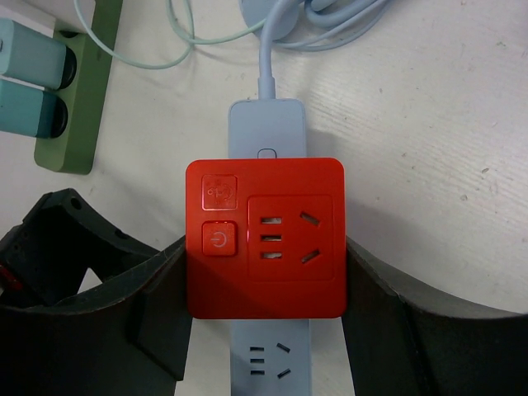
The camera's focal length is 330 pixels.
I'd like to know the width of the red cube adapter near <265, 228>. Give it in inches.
2.3
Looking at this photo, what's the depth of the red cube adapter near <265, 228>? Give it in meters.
0.118
